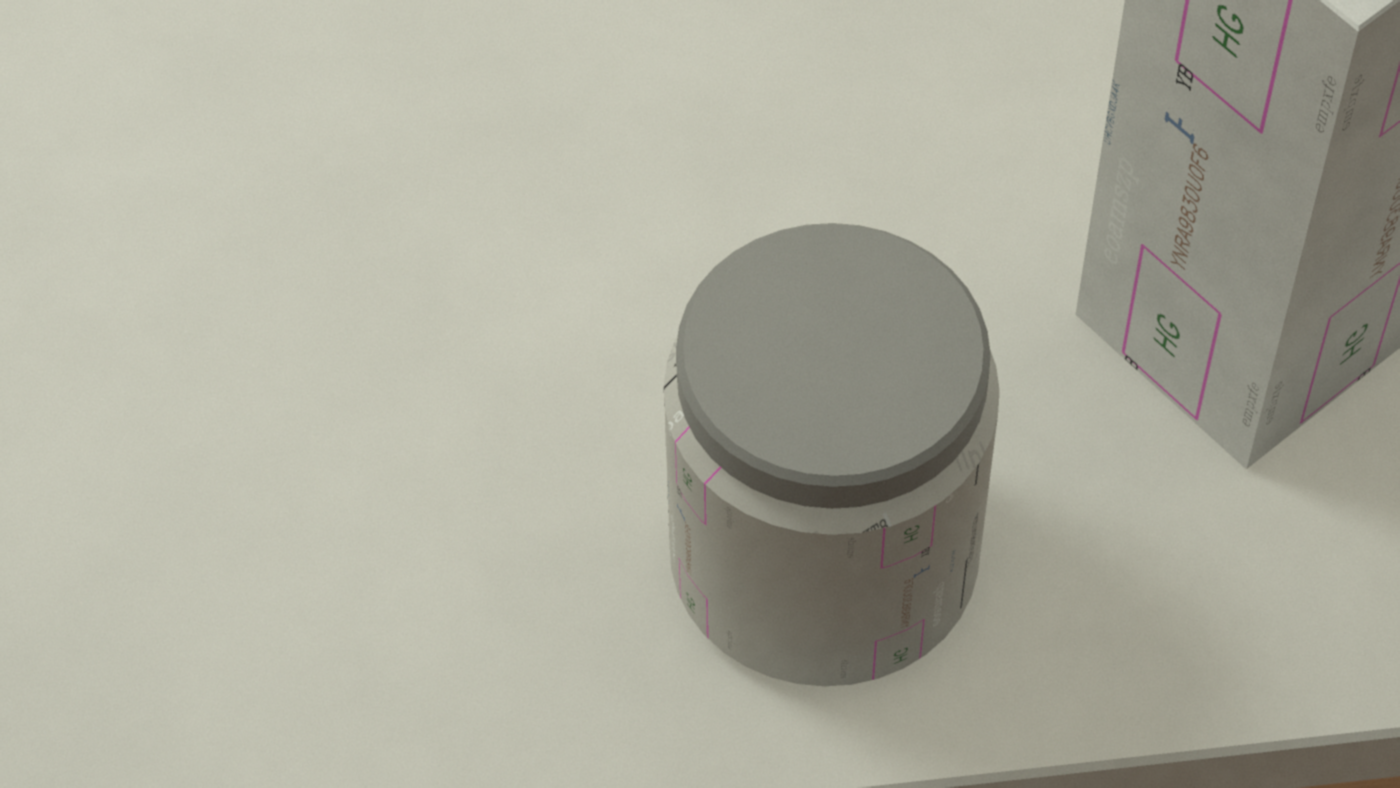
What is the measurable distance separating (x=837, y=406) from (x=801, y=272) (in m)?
0.042

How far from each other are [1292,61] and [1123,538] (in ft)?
0.592

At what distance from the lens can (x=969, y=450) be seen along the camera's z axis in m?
0.832

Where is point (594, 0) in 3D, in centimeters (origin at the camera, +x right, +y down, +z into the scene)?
(-3.4, -12.6, 103.3)

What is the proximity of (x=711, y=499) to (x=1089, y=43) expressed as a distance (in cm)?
26.2

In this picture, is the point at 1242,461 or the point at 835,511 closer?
the point at 835,511

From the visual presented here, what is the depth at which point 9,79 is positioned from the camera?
101.8cm

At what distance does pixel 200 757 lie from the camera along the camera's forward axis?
891 mm

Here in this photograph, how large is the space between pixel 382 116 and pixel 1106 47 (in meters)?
0.229

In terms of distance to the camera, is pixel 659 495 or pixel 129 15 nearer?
pixel 659 495

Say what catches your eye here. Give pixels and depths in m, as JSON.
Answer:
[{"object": "jar", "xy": [829, 453], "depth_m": 0.812}]

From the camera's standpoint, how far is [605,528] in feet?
3.046

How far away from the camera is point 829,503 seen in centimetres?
81.6

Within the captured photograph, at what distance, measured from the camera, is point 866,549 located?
83.1 cm

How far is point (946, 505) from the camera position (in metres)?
0.832

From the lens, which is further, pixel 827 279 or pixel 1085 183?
pixel 1085 183

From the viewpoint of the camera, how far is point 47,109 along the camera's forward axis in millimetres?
1012

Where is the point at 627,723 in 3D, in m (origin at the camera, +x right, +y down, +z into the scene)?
(-0.020, 0.091, 0.895)
